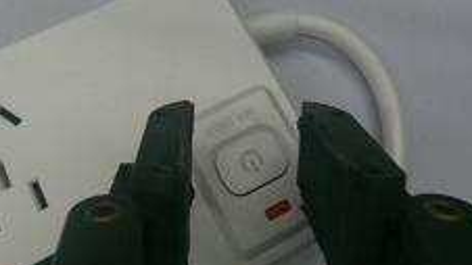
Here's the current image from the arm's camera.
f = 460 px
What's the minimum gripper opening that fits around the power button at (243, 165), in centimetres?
Best guess: 1.3 cm.

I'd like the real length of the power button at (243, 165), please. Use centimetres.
Around 1.8 cm, longest side.

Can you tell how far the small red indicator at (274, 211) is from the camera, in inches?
Its depth is about 4.4 in.

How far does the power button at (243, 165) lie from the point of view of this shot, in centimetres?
About 11.5 cm.

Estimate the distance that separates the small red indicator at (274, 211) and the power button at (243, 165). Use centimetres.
Just about 1.4 cm.

